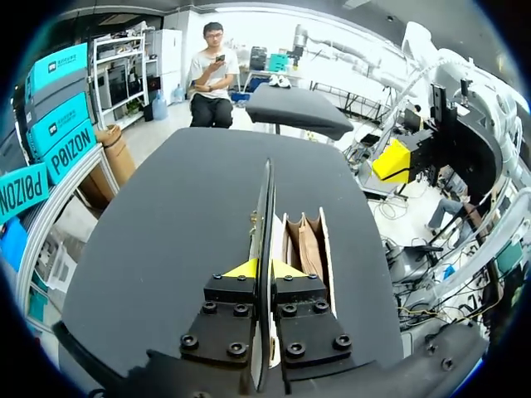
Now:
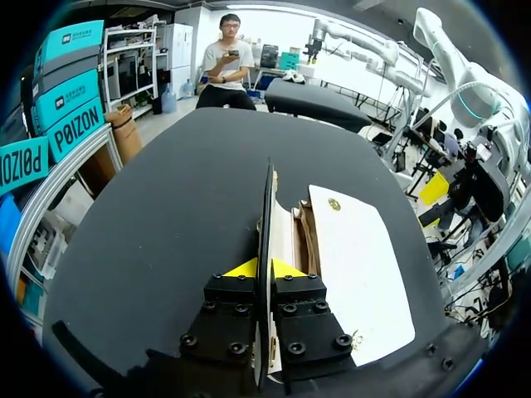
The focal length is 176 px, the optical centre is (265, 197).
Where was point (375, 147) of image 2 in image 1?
[362, 148]
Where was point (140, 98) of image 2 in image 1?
[131, 106]
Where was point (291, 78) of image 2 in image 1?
[277, 83]
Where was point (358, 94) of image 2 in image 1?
[348, 93]
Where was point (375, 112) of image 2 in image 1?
[366, 110]
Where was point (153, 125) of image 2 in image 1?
[145, 132]
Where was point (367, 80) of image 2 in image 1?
[355, 81]
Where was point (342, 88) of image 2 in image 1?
[332, 87]
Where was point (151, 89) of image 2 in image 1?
[142, 96]
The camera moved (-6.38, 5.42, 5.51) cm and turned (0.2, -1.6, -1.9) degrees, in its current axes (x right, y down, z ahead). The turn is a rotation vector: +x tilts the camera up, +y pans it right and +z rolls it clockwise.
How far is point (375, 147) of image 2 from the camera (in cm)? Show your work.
In image 1: (362, 148)
Lens distortion: too large to triangulate
Depth ≈ 178.2 cm
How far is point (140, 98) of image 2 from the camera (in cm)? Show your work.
In image 1: (131, 106)
Lens distortion: too large to triangulate
Depth ≈ 247.4 cm
